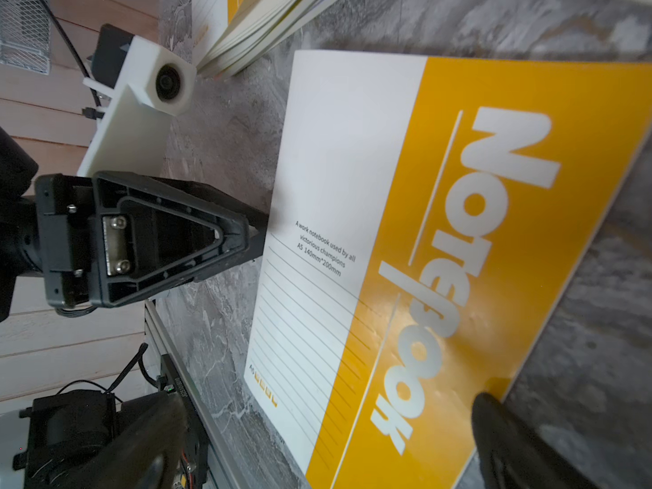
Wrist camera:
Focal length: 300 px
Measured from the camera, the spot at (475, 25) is 10 cm away.
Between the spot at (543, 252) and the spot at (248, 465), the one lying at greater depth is the spot at (248, 465).
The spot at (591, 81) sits 7 cm from the camera.
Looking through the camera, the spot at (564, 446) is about 8 cm away.
